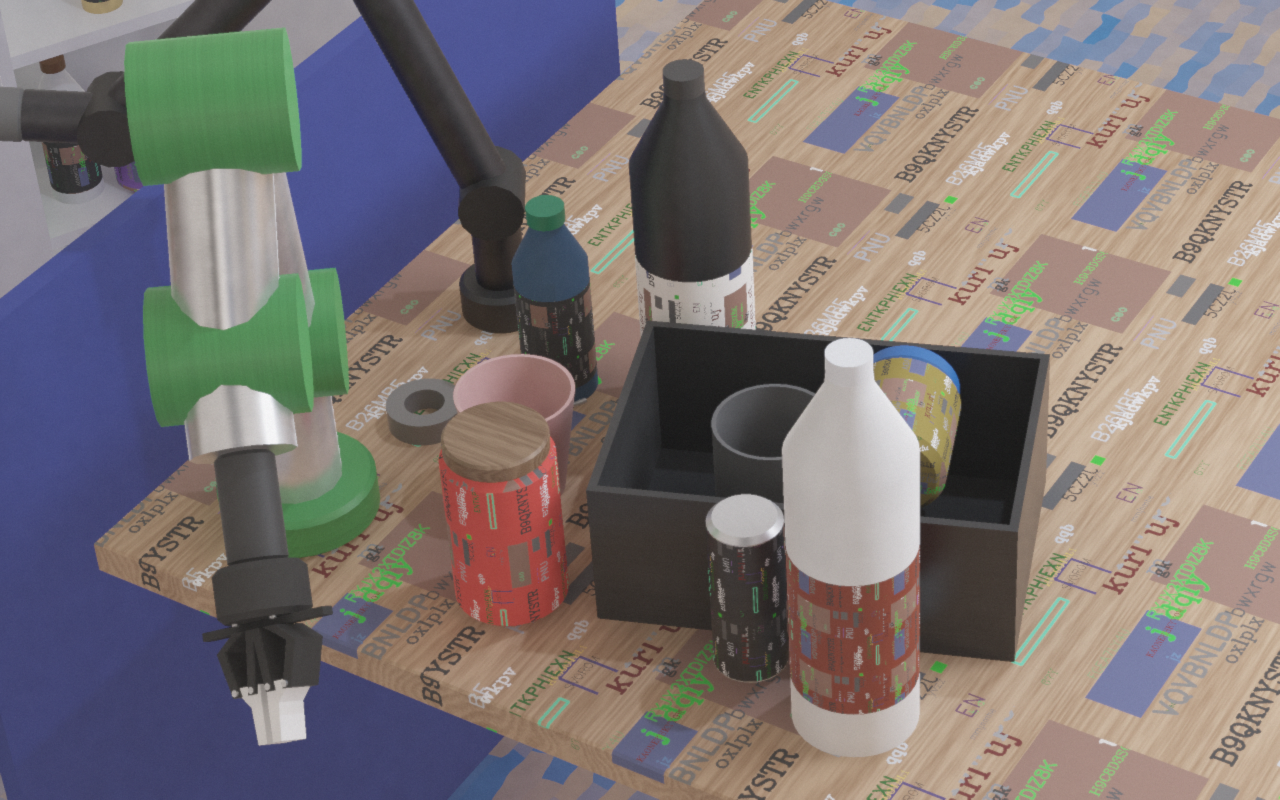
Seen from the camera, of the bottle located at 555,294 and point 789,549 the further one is the bottle located at 555,294.
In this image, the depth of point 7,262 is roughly twelve feet.
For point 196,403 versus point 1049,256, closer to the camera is point 196,403.
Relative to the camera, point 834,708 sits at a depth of seven feet.
